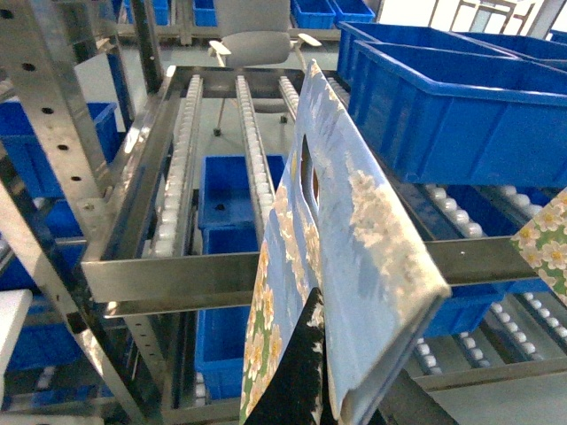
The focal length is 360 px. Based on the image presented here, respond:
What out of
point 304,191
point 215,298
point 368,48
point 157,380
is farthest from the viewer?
point 157,380

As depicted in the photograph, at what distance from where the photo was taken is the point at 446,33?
1.022m

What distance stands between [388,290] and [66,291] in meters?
0.629

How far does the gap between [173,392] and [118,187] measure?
56.5 cm

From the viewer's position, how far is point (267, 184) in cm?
65.3

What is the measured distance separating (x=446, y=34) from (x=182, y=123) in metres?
0.790

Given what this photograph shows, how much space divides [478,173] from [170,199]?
0.529 metres

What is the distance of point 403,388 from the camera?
2.47 inches

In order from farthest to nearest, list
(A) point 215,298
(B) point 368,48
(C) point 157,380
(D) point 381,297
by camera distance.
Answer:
(C) point 157,380, (B) point 368,48, (A) point 215,298, (D) point 381,297

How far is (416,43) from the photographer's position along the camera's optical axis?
1.124 meters

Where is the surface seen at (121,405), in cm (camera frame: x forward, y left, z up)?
(95.6, 46.1, -50.8)

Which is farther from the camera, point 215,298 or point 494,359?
point 494,359

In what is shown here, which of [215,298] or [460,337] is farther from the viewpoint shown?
[460,337]

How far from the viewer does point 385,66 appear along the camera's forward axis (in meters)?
0.615

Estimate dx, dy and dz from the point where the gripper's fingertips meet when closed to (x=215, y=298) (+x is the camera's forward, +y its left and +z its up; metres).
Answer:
(0.390, 0.113, -0.087)

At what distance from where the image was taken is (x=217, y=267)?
460 mm

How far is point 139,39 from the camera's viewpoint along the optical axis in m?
0.967

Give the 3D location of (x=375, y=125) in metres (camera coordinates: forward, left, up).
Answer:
(0.710, -0.166, 0.188)

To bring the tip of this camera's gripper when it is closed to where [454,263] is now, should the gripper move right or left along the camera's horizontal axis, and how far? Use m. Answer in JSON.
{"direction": "right", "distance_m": 0.236}

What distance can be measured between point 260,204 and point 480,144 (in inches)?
14.66

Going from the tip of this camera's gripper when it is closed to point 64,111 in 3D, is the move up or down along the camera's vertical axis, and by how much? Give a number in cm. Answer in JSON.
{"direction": "up", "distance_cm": 14.6}

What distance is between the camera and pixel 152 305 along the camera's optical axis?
19.08 inches

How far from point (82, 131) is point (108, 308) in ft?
0.775

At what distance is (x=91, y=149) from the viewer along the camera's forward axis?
1.499ft

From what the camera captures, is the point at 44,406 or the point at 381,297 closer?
the point at 381,297

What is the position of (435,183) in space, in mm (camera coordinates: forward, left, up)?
(618, -249, 62)

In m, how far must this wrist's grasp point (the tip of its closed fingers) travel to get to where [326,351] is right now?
0.024
